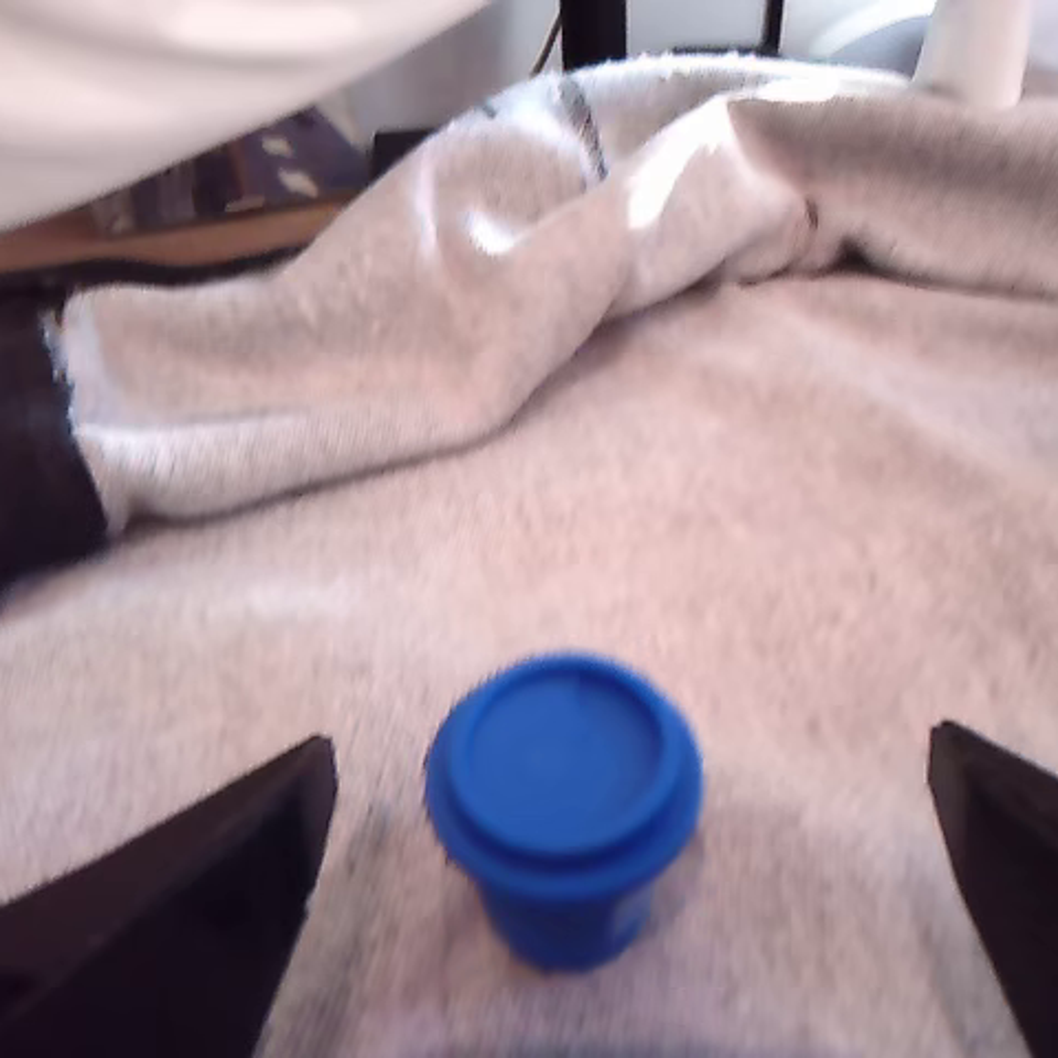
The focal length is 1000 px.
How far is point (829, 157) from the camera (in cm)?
30.3
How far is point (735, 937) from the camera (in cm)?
15.3
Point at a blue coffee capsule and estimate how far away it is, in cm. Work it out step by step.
Pixel: (563, 801)
Opposite edges: (465, 874), (690, 727)
Size in the image = √((690 − 465)² + (874 − 727)²) = 269 px
Real size ≈ 3.4 cm
Distance = focal length × real size / size in the image = 1000 × 3.4 / 269 = 12.6 cm
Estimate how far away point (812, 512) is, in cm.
23.3
